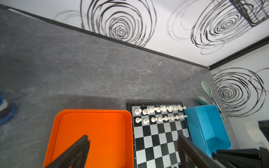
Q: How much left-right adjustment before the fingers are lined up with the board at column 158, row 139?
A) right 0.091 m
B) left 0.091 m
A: A)
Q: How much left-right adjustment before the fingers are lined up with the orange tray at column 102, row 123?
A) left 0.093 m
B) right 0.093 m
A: A)
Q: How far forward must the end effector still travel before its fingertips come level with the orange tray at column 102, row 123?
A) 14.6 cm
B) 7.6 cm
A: A)
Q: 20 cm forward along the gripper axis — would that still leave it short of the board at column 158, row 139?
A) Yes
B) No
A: B)
